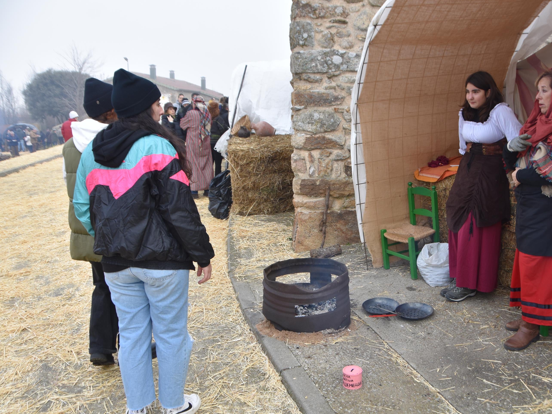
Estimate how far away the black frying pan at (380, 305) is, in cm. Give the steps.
Edge pixels: (362, 304), (399, 304)
Physical span ≈ 31.8 cm
Span in pixels = 399 - 362 = 37 px
Focal length ≈ 440 px
Depth = focal length · physical span / span in pixels = 440 · 31.8 / 37 = 378.2 cm
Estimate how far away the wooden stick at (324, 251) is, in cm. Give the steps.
Edge pixels: (310, 255), (341, 249)
Physical span ≈ 36.8 cm
Span in pixels = √((341 - 310)² + (255 - 249)²) = 32 px
Depth = focal length · physical span / span in pixels = 440 · 36.8 / 32 = 506.0 cm
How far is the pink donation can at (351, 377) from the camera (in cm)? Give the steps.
Edge pixels: (352, 365), (352, 389)
Physical span ≈ 14.6 cm
Span in pixels = 389 - 365 = 24 px
Depth = focal length · physical span / span in pixels = 440 · 14.6 / 24 = 267.7 cm
